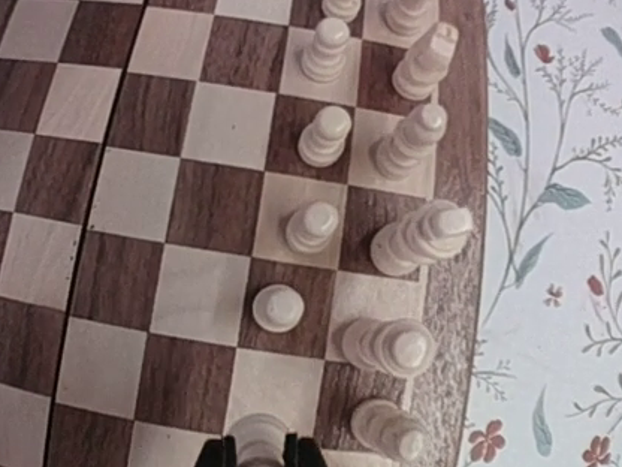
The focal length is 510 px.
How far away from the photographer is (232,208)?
17.3cm

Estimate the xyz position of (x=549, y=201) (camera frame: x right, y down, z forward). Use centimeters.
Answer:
(11.1, -1.3, 21.9)

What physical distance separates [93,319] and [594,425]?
8.62 inches

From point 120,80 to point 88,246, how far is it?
6.4cm

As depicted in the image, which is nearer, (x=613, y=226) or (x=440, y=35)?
(x=440, y=35)

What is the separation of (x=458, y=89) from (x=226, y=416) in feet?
0.494

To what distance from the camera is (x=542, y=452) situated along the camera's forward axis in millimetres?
198

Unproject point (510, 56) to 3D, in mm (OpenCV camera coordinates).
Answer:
(101, -86, 231)

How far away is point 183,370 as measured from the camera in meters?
0.161

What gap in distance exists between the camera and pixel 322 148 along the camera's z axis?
0.554 feet

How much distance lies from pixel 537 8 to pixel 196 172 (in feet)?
0.668

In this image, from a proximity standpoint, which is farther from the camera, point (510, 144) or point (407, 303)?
point (510, 144)

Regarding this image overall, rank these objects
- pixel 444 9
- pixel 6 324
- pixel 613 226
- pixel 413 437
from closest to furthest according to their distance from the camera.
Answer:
pixel 413 437 → pixel 6 324 → pixel 444 9 → pixel 613 226

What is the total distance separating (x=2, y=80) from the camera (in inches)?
6.64

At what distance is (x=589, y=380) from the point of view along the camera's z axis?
8.15 inches

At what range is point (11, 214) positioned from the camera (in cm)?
16.1

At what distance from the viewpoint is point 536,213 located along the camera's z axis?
0.712ft

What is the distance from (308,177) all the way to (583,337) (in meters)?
0.147

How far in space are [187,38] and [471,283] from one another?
5.55 inches

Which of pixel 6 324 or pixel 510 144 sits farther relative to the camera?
pixel 510 144

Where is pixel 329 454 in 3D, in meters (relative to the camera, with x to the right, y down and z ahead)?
(0.007, 0.075, 0.163)

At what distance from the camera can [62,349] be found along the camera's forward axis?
0.156 metres

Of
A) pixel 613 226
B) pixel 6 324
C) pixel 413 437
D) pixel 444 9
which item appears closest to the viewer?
pixel 413 437
